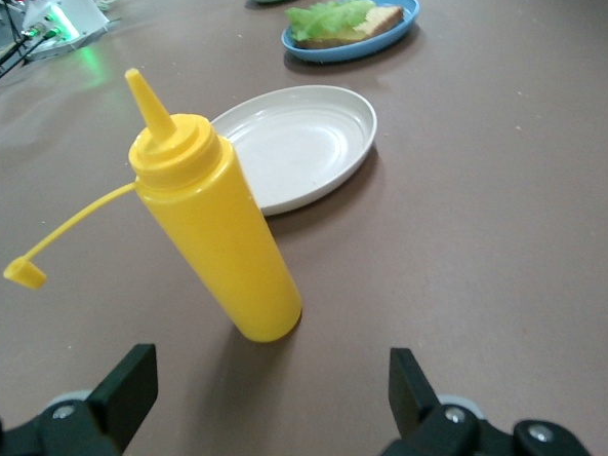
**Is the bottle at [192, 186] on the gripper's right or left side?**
Left.

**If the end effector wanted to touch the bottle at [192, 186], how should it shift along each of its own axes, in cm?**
3.5 cm left, 6.9 cm up, 0.8 cm forward.

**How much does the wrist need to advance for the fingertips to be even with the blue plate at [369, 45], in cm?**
Roughly 36.8 cm.

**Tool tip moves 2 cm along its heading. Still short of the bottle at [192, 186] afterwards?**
Nope.

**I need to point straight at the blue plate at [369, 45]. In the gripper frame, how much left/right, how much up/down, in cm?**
9.9 cm right, 22.9 cm up.

